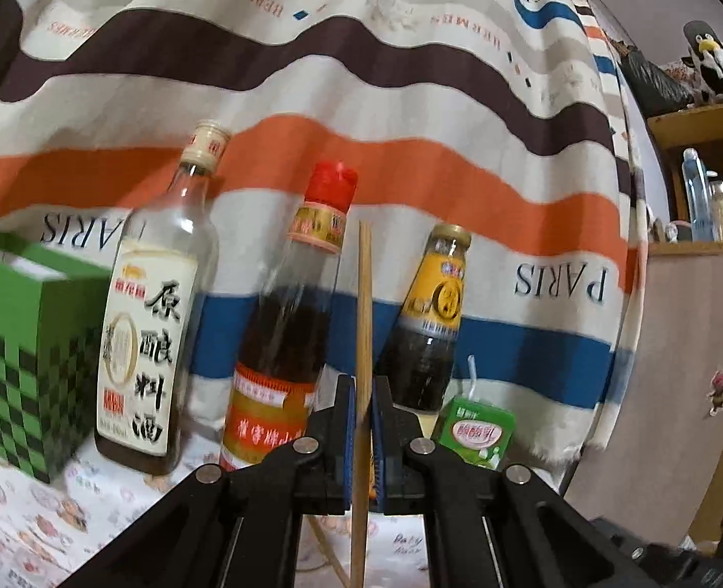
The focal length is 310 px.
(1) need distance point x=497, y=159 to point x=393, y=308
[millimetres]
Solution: 184
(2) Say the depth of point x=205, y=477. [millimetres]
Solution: 61
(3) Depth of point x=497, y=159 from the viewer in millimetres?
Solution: 269
